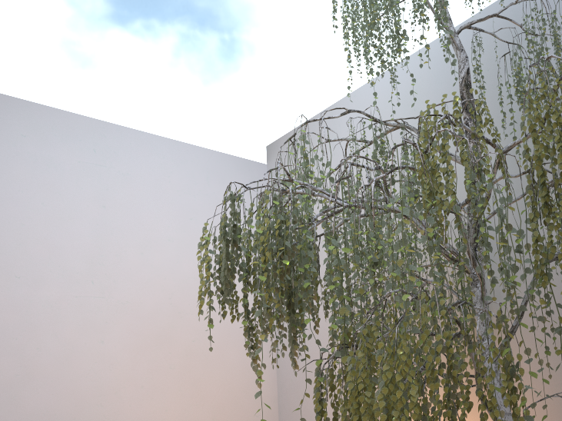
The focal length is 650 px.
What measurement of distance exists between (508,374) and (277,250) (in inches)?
38.9

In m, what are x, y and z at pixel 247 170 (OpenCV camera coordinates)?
(-0.26, -0.30, 5.29)

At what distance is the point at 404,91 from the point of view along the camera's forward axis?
4263 mm

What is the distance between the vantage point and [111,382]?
416cm

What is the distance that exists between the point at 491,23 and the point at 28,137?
9.31 feet

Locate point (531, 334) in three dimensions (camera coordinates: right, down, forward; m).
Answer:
(1.28, 0.63, 3.13)

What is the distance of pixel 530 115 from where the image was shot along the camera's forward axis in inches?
78.6

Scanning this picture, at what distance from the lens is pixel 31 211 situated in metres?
4.25

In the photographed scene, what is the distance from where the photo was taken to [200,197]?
4962 mm

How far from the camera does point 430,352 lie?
69.2 inches

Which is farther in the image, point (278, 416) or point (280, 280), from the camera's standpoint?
point (278, 416)

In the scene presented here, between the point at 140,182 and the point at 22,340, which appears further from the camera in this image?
the point at 140,182

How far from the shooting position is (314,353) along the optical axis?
14.9 feet

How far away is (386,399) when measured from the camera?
172 cm

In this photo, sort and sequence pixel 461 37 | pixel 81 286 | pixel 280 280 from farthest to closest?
pixel 81 286, pixel 461 37, pixel 280 280

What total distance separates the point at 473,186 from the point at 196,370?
288 centimetres

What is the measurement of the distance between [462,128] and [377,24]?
666 millimetres

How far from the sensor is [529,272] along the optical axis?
6.04 feet

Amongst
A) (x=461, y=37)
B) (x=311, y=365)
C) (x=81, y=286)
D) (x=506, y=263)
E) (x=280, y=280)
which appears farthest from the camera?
(x=311, y=365)

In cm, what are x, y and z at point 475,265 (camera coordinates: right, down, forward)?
(82, 23, 267)

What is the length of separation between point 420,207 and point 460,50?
141 cm

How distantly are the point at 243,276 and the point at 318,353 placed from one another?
2095 millimetres

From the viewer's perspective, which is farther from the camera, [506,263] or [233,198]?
[233,198]
